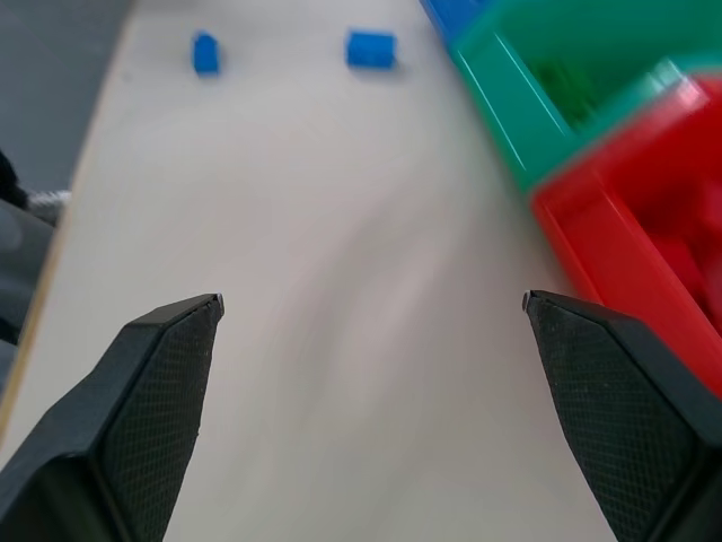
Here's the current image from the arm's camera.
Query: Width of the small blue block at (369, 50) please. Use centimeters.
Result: 3.1 centimeters
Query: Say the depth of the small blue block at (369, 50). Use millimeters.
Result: 288 millimeters
